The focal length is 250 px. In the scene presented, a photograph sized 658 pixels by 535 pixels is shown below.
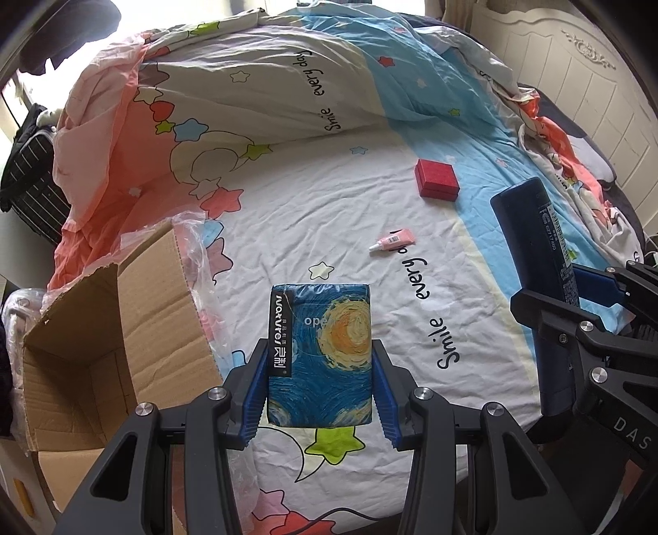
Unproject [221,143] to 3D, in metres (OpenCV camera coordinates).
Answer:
(-0.199, -0.281, 0.433)

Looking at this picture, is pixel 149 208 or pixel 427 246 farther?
pixel 149 208

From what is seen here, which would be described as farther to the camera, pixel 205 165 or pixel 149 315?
pixel 205 165

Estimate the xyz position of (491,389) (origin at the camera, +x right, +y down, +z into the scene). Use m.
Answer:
(0.230, 0.144, 0.258)

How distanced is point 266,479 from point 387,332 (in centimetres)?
24.2

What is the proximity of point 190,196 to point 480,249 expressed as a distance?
536 mm

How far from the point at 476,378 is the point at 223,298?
14.31 inches

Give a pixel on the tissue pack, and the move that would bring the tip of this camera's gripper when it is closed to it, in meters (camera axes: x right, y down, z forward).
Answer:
[321, 354], offset (0.001, -0.005, -0.030)

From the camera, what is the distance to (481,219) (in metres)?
0.37

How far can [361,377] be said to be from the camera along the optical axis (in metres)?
0.10

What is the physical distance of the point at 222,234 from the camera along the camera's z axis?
1.264 ft

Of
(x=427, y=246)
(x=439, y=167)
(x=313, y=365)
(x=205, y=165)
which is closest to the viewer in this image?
(x=313, y=365)

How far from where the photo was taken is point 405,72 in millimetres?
376

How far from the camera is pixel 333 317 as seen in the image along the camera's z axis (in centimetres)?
10.5

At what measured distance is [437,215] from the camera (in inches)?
14.88

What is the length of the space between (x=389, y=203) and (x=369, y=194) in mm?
37

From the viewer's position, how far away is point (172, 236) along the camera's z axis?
17.3 cm

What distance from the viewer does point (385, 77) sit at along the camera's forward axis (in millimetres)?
382
